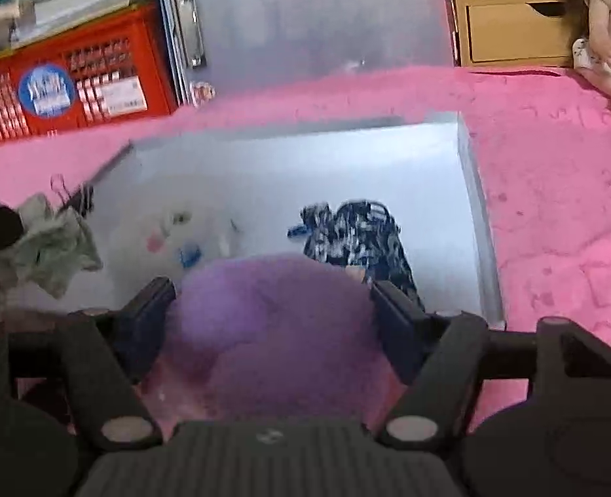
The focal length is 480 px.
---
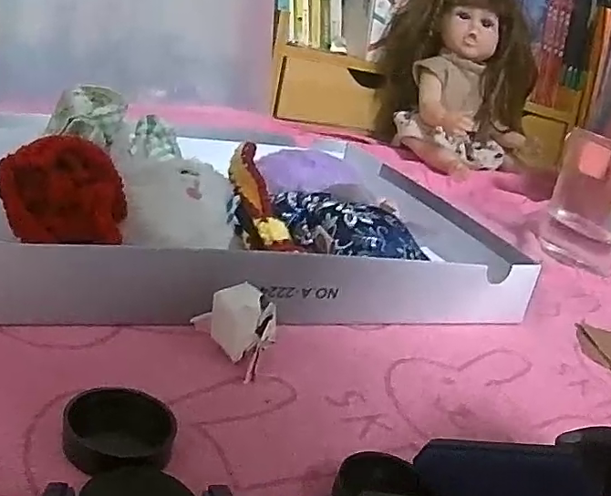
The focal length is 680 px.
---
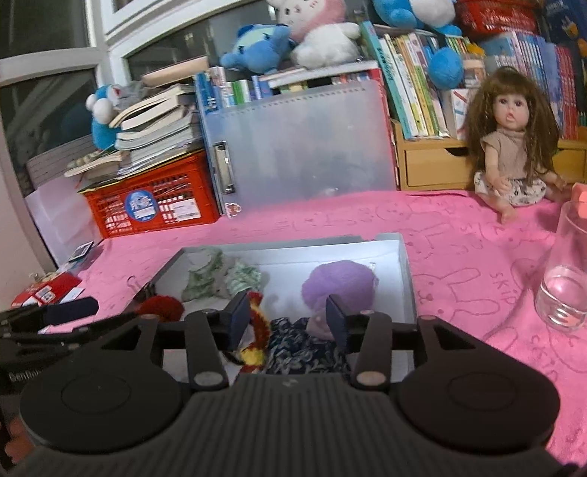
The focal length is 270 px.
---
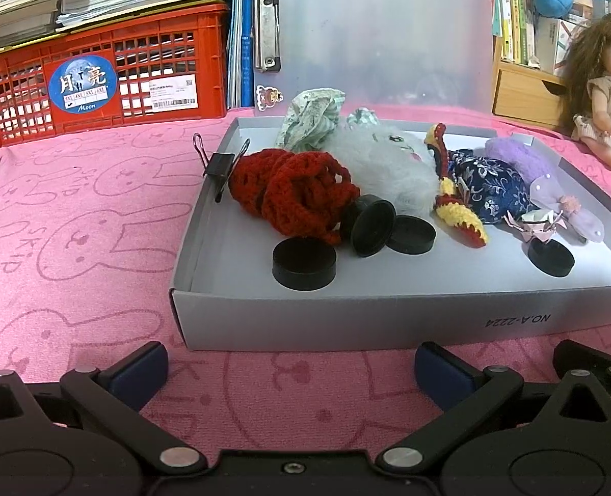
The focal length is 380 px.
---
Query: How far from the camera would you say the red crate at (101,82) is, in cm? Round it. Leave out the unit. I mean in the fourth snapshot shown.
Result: 40
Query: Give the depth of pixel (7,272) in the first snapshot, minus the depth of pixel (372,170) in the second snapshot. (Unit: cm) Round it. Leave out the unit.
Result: -32
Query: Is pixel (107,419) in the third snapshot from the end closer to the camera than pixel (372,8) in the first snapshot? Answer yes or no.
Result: yes
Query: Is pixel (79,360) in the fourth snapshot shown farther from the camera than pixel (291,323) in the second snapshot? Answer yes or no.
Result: no
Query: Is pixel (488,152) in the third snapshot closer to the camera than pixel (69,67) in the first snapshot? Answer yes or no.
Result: yes
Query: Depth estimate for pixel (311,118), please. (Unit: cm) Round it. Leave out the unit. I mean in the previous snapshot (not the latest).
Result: 46
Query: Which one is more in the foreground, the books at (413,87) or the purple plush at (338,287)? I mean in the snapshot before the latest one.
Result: purple plush
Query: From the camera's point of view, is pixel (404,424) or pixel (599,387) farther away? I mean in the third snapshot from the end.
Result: pixel (599,387)
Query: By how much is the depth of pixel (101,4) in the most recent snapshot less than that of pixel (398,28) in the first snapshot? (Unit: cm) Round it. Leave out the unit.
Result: 19
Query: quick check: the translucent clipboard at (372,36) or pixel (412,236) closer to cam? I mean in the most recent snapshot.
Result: pixel (412,236)
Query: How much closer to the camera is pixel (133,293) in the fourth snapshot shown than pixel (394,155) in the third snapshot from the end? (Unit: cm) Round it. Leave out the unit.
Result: 54
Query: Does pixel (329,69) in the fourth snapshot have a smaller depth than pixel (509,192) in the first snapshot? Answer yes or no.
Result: no
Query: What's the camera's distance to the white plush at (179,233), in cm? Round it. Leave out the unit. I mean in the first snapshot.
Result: 28
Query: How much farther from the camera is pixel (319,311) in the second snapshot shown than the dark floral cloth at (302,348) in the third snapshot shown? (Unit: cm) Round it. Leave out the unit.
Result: 10
